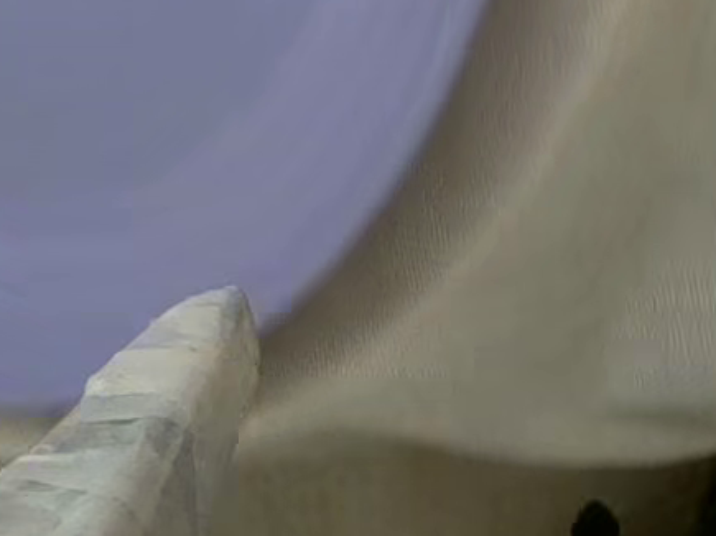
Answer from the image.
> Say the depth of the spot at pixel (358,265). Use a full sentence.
The distance from the camera to the spot at pixel (358,265) is 170 millimetres.
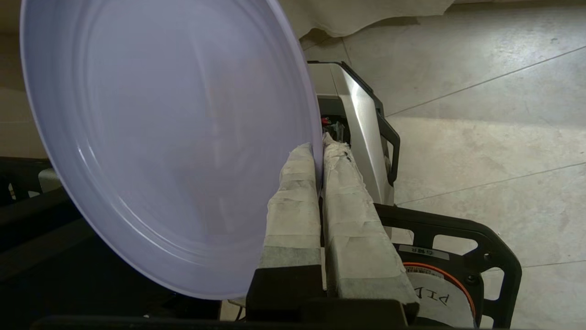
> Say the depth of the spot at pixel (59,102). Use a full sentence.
The distance from the camera to the spot at pixel (59,102) is 188 millimetres.
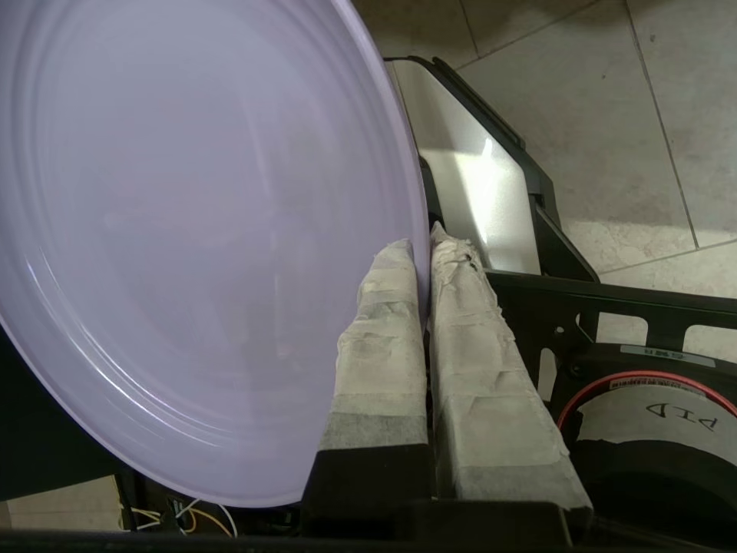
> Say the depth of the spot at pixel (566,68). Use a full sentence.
The distance from the camera to the spot at pixel (566,68) is 634 millimetres.
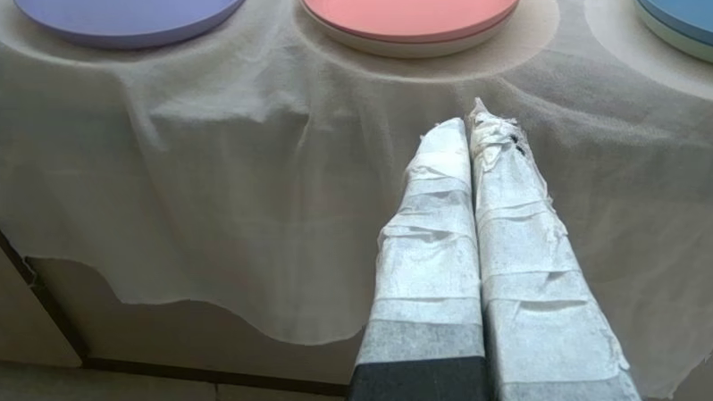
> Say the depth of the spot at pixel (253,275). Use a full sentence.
The distance from the camera to the spot at pixel (253,275) is 531 millimetres.
